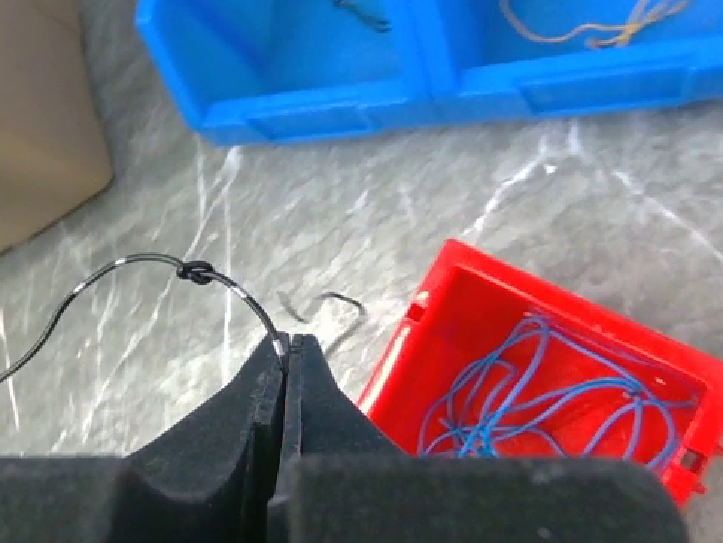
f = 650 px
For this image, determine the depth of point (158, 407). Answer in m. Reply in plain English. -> From the viewpoint of this photo, point (158, 407) is 0.410 m away.
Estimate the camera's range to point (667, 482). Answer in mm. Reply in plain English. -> In camera coordinates, point (667, 482) has a depth of 226 mm.
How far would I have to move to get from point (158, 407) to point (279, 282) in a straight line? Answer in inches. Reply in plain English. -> distance from point (158, 407) to point (279, 282) is roughly 4.5 in
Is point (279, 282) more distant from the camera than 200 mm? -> yes
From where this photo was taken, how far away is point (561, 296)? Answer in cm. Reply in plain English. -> The depth of point (561, 296) is 25.5 cm.
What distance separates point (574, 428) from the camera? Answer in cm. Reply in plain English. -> From the viewpoint of this photo, point (574, 428) is 30.8 cm away.
